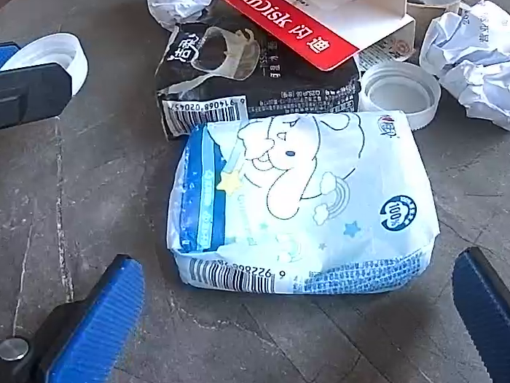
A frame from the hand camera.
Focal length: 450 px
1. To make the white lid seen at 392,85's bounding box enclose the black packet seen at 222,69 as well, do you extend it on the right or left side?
Left.
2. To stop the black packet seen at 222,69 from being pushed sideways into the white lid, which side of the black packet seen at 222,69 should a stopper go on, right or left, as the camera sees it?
Right.
